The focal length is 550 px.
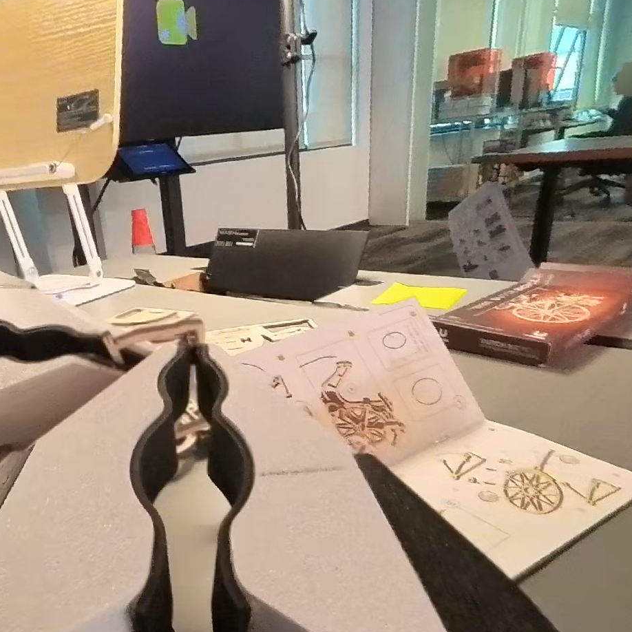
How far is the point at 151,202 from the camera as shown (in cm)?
357.8

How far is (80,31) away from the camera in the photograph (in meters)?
0.660

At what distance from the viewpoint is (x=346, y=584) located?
7.1 cm

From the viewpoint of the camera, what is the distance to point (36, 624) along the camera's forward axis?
2.24 inches

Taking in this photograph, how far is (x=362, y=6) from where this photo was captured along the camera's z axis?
5510mm

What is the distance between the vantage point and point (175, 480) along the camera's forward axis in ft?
0.942

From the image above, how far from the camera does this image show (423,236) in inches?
206.59

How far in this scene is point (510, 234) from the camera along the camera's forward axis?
2.495 metres

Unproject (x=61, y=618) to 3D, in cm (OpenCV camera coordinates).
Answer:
(-3.1, 3.7, 5.8)

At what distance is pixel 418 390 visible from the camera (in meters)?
0.342
